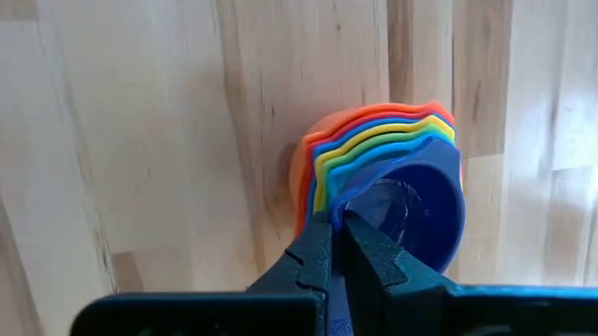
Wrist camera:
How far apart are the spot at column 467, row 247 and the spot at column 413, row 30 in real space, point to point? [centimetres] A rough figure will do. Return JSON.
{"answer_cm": 16}
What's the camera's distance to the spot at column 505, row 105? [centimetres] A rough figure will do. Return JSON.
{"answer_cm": 22}
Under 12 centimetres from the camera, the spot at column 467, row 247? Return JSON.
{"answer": false}
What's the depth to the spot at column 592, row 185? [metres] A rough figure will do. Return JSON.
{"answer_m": 0.25}
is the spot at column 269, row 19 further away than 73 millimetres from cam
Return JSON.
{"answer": true}
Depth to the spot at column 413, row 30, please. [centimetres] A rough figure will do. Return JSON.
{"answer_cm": 19}
